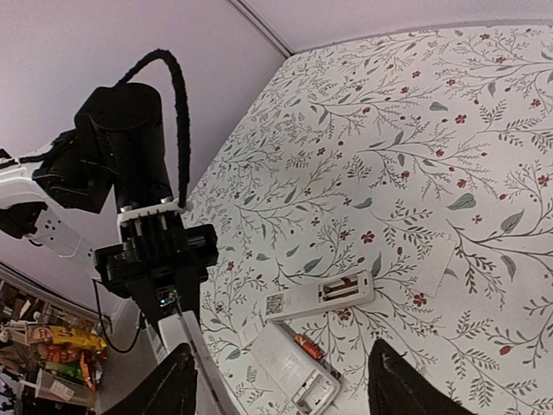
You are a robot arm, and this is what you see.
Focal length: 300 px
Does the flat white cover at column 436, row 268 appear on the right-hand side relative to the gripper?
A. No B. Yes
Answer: B. Yes
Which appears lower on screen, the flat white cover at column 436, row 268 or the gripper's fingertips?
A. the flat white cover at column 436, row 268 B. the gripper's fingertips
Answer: B. the gripper's fingertips
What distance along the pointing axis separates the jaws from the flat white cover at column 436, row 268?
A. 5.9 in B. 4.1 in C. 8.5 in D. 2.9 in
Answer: A. 5.9 in
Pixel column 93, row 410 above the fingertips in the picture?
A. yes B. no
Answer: B. no
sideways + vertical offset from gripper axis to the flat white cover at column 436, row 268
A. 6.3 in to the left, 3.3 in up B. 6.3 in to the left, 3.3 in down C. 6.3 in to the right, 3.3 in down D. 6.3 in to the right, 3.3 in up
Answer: C. 6.3 in to the right, 3.3 in down
